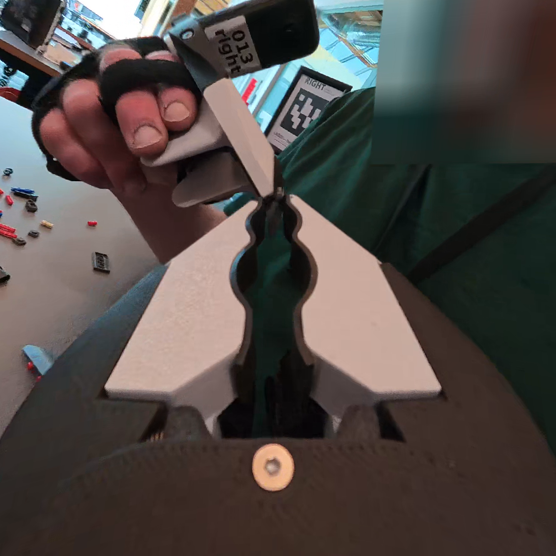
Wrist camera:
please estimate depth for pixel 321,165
It's roughly 32.5 cm from the lens.
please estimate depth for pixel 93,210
It's roughly 45.3 cm from the lens.
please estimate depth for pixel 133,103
It's roughly 15.2 cm from the lens.
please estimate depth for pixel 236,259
It's roughly 9.6 cm from the lens.
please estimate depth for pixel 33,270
It's roughly 31.0 cm from the lens.
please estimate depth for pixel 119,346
It's roughly 7.4 cm from the lens.
